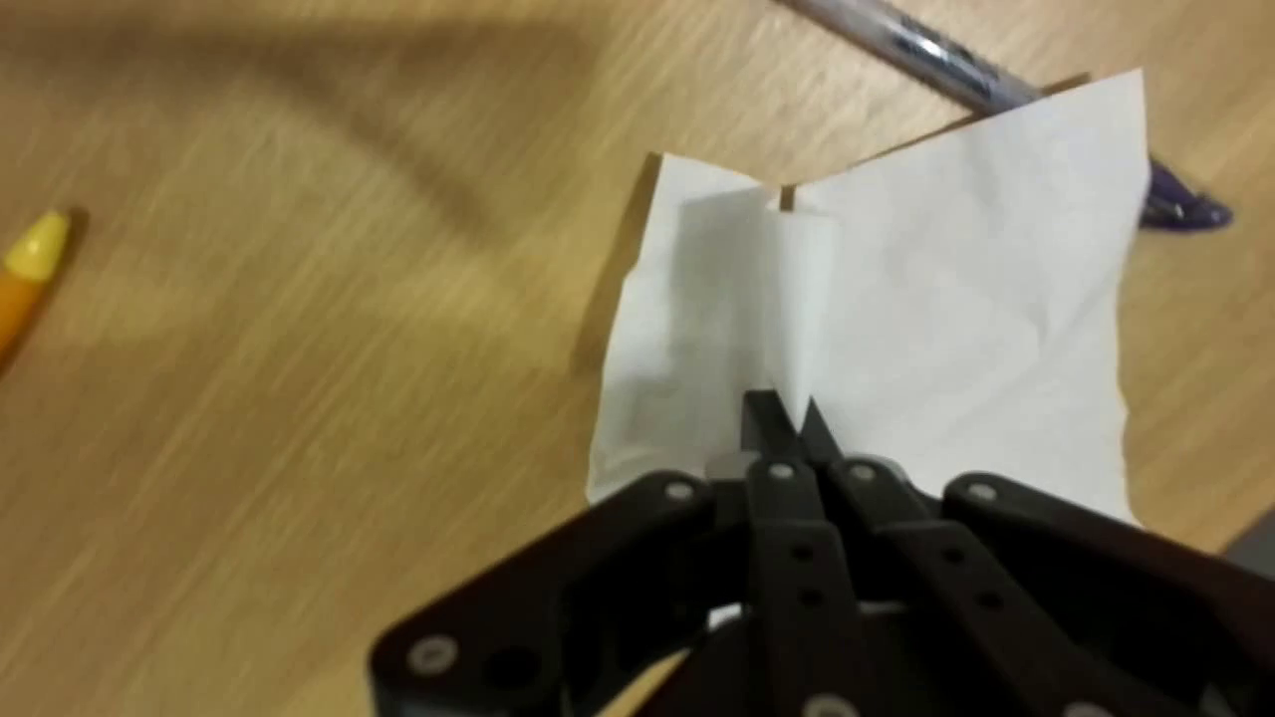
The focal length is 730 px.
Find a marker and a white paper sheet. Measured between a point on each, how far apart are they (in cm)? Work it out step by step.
Marker: at (980, 91), depth ~ 17.1 cm
White paper sheet: at (904, 302), depth ~ 18.4 cm
Gap across the image ~ 5.0 cm
Depth gap = 18.4 - 17.1 = 1.3 cm
Distance = sqrt(gap across the image**2 + depth gap**2) = sqrt(5.0**2 + 1.3**2) = 5.2 cm
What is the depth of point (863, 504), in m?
0.118
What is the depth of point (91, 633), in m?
0.207
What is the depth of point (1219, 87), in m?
0.182
